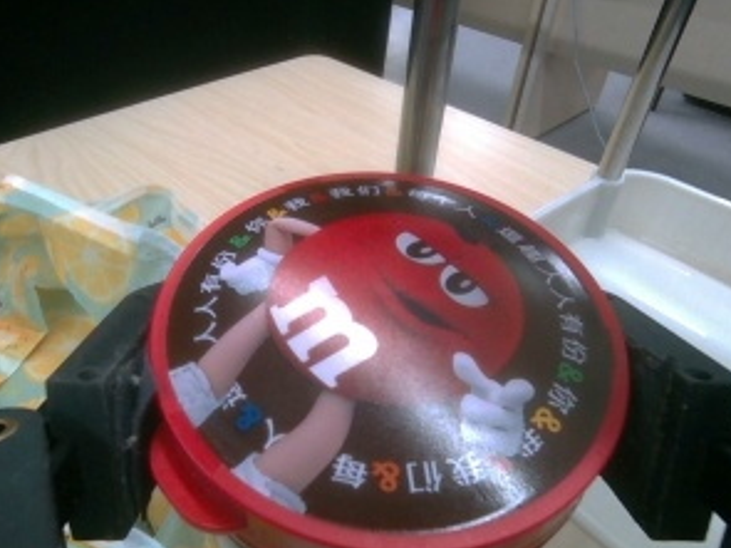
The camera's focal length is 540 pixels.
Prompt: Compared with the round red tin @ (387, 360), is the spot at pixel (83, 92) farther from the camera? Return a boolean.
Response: true

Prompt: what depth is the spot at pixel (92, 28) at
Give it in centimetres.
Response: Close to 103.9 cm.

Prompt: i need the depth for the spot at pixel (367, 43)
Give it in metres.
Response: 1.411 m.

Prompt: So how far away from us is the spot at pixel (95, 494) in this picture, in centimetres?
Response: About 6.6 cm from the camera.

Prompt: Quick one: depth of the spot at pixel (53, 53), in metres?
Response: It's about 0.995 m away.

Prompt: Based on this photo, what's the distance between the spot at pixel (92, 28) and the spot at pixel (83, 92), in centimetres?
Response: Roughly 13.0 cm in a straight line.

